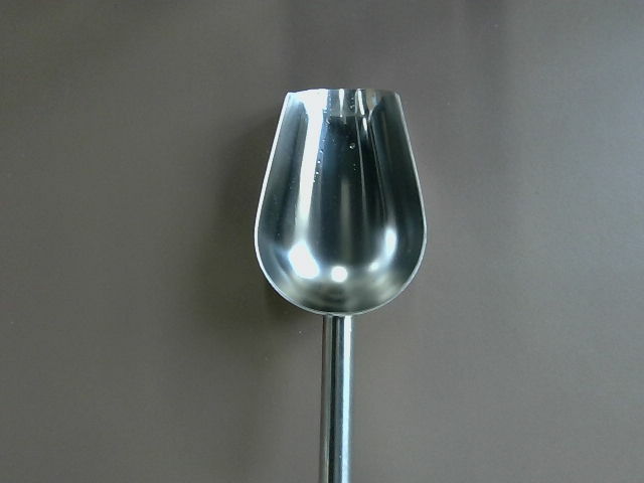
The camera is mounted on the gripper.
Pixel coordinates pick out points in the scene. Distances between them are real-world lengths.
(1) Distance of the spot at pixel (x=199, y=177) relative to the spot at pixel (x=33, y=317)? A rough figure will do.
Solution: 144 millimeters.
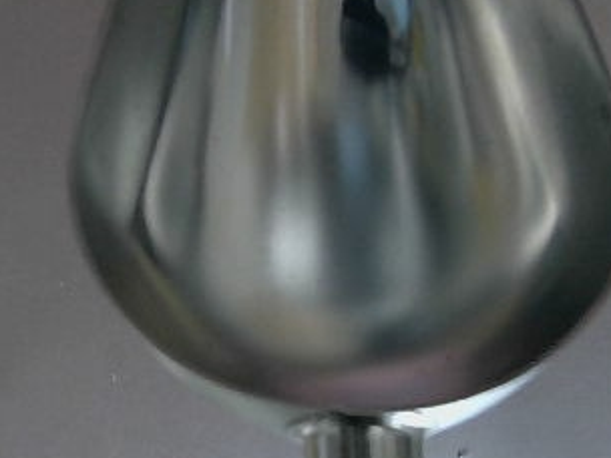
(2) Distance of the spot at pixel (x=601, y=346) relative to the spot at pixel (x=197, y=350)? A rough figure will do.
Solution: 381 millimeters.
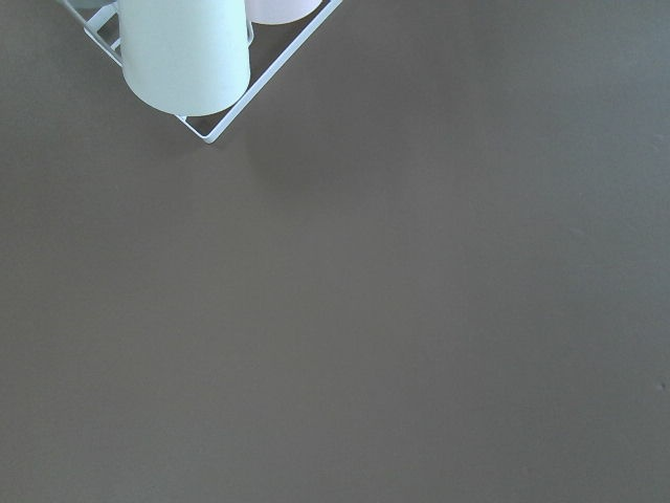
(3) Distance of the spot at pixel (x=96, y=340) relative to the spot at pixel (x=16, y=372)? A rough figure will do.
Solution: 66 millimeters.
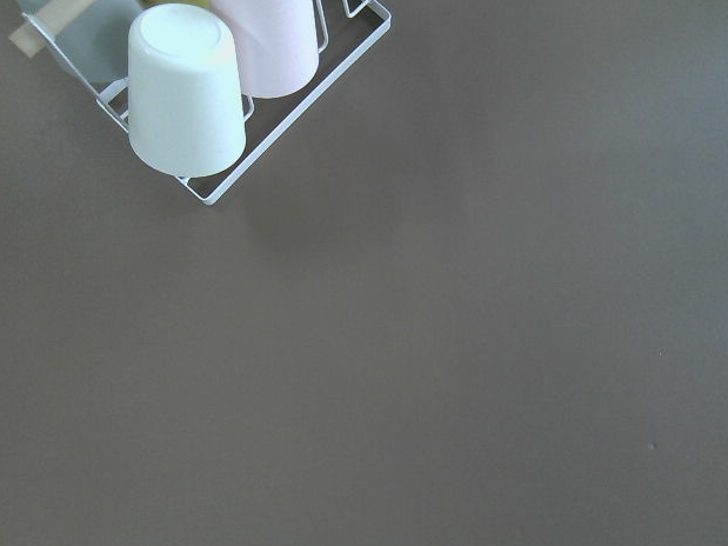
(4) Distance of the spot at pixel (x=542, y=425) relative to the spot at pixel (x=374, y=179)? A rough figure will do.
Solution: 234 millimeters.
